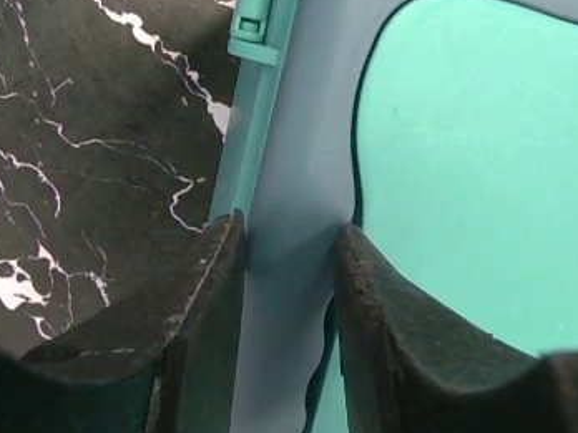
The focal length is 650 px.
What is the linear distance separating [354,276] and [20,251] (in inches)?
8.97

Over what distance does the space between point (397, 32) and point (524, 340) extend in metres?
0.083

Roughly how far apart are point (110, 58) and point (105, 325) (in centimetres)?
21.1

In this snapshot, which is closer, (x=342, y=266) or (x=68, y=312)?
(x=342, y=266)

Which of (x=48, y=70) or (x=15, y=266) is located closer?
(x=48, y=70)

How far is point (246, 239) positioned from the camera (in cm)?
14.7

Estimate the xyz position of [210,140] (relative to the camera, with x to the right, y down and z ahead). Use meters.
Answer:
(-0.035, -0.035, 0.292)

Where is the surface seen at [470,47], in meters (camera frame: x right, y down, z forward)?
(0.039, -0.036, 0.136)

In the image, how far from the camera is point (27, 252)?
29.8 centimetres

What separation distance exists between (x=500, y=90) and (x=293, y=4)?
4.9 centimetres

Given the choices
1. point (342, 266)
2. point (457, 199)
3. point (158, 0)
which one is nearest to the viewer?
point (342, 266)

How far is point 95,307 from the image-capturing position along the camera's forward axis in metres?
0.310

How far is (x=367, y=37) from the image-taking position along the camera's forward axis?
13.3 centimetres

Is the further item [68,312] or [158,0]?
[68,312]

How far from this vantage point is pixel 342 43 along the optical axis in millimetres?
132

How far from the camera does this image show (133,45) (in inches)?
10.85

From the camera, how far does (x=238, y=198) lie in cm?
15.3

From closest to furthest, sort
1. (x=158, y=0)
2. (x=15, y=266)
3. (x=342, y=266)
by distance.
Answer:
(x=342, y=266), (x=158, y=0), (x=15, y=266)

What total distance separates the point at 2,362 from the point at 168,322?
0.169ft

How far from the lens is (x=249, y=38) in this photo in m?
0.156

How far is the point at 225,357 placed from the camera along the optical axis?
11.9 cm

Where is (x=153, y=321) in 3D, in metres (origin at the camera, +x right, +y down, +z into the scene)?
(-0.018, 0.014, 0.091)

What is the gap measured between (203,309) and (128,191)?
0.688 feet
